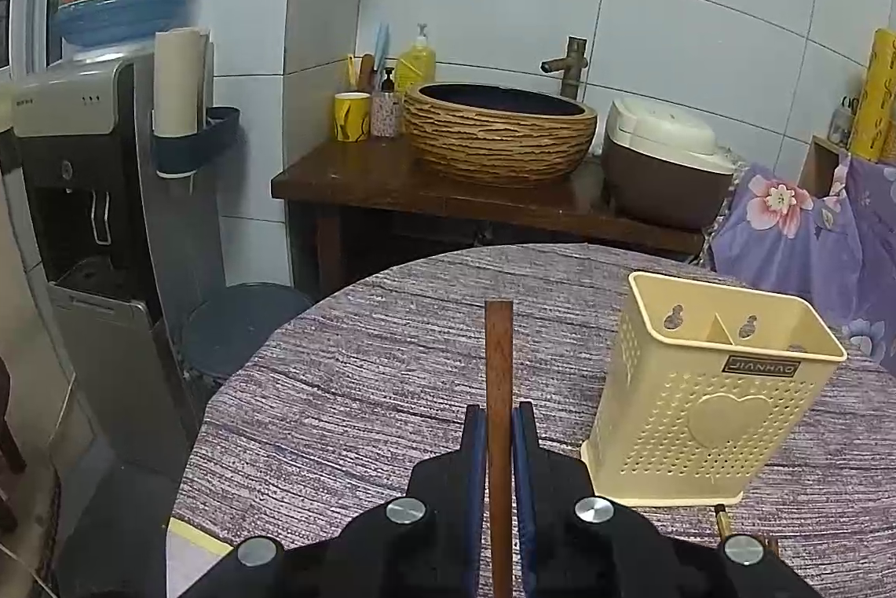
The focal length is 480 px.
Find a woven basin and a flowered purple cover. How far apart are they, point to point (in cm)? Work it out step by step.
Woven basin: pixel (469, 130), depth ≈ 76.7 cm
Flowered purple cover: pixel (889, 301), depth ≈ 77.5 cm
Difference in the image plane ≈ 92.1 cm
Depth difference = 77.5 - 76.7 = 0.8 cm
Distance = √(difference in the image plane² + depth difference²) = √(92.1² + 0.8²) = 92.1 cm
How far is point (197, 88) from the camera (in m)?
0.572
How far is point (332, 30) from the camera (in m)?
0.897
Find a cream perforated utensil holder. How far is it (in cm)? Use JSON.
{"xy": [714, 372], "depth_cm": 24.5}
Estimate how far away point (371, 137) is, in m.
1.050
